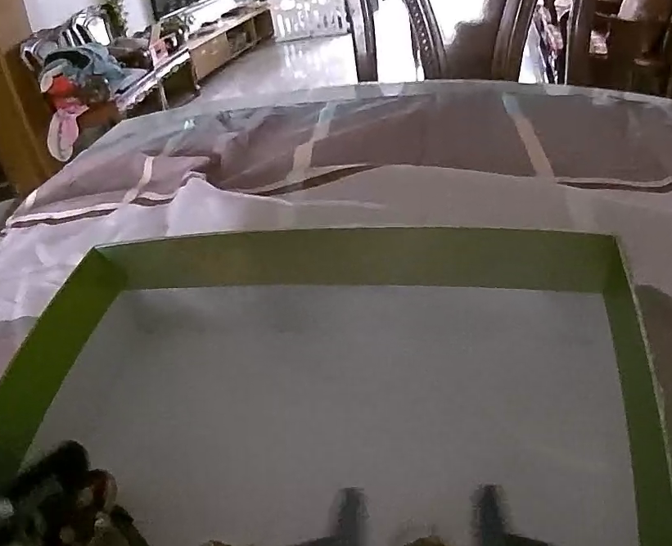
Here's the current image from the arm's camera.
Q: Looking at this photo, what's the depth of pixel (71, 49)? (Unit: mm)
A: around 2582 mm
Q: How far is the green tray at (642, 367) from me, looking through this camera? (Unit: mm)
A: around 149 mm
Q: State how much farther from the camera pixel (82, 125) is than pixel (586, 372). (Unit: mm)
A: around 2529 mm
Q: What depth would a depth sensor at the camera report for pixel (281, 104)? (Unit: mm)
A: around 610 mm
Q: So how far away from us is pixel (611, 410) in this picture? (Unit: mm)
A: around 187 mm
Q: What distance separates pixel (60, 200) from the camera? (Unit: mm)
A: around 549 mm
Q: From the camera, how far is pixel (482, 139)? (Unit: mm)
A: around 446 mm
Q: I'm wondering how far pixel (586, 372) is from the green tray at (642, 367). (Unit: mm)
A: around 54 mm
